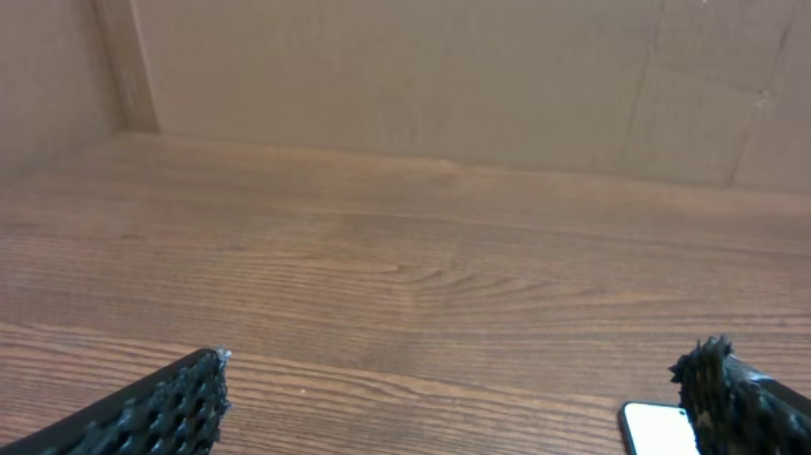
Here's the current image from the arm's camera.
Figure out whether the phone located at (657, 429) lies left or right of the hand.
Right.
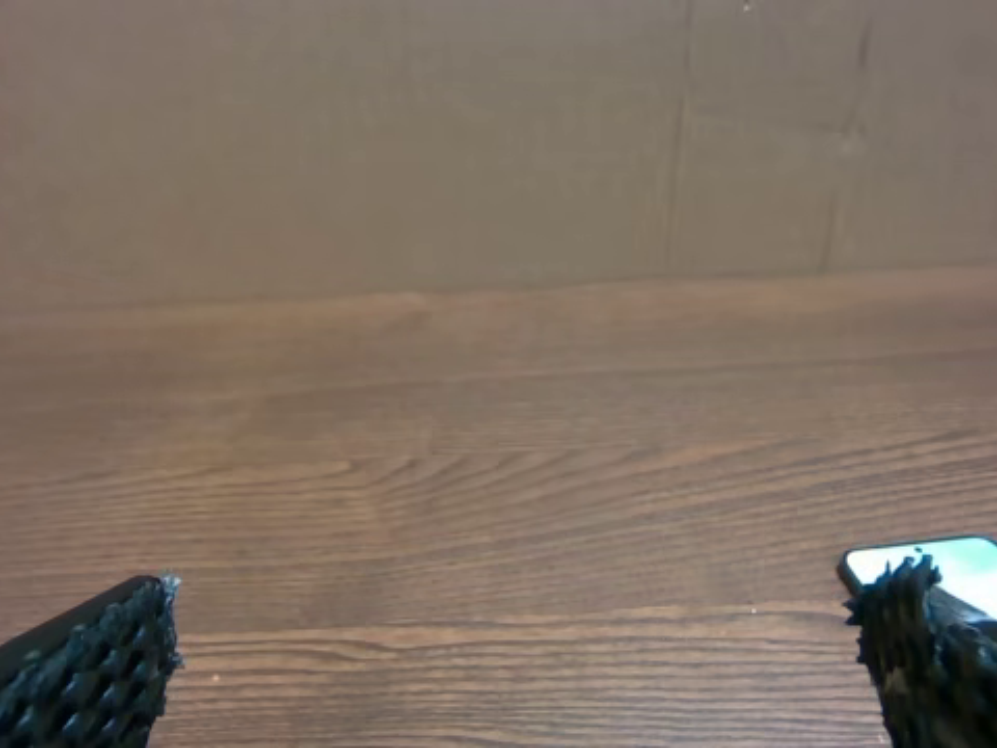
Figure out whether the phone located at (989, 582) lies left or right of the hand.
Right.
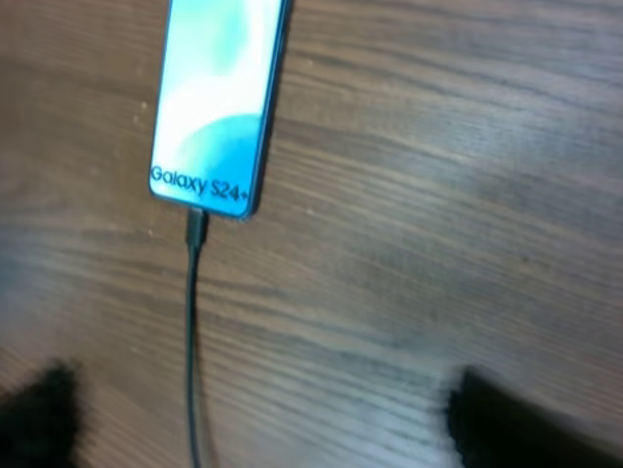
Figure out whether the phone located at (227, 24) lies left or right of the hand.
Left.
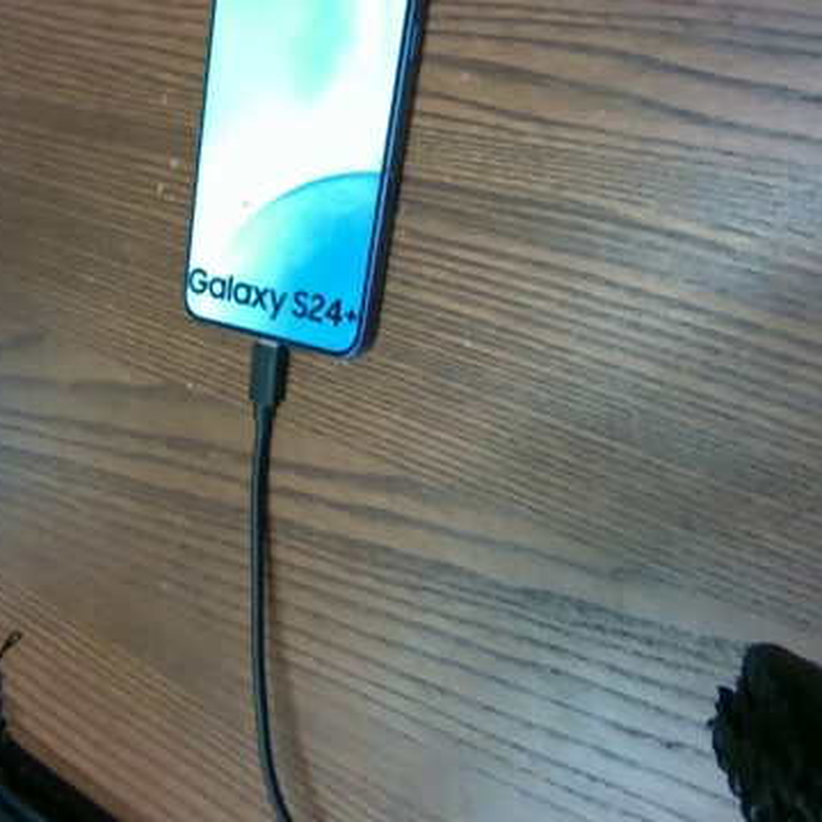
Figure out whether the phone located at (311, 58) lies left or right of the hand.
Left.
